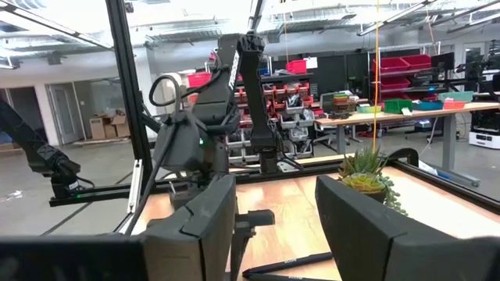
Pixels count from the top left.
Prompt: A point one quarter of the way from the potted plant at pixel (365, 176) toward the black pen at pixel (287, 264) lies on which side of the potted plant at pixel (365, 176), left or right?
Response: left

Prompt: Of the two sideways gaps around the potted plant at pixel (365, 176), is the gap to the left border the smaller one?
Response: no

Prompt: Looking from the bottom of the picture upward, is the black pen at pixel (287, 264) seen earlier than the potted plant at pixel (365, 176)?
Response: yes

